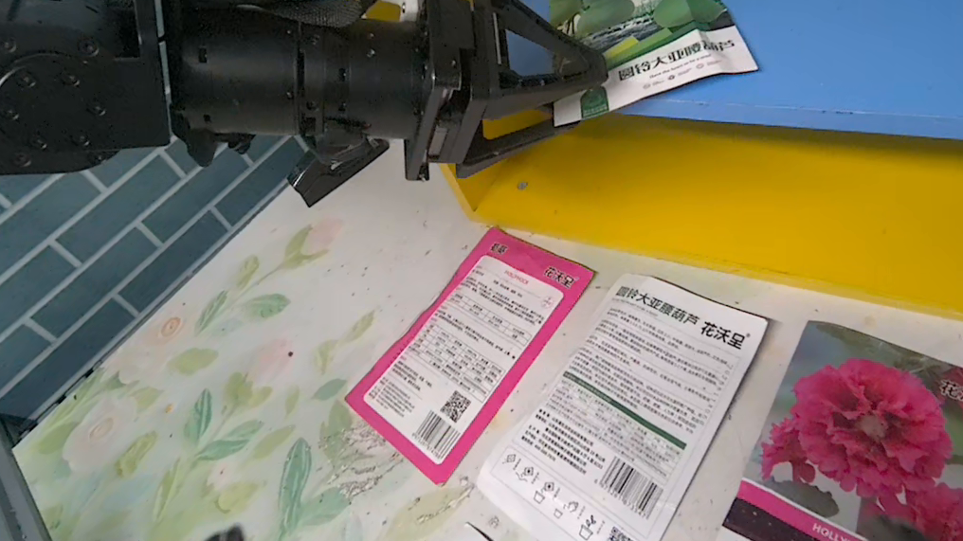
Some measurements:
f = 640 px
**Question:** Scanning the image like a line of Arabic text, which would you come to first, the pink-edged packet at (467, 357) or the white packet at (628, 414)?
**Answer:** the white packet

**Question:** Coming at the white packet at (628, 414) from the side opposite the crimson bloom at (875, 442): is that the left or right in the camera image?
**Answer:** left

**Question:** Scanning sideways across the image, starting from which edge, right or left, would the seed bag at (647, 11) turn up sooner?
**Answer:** right

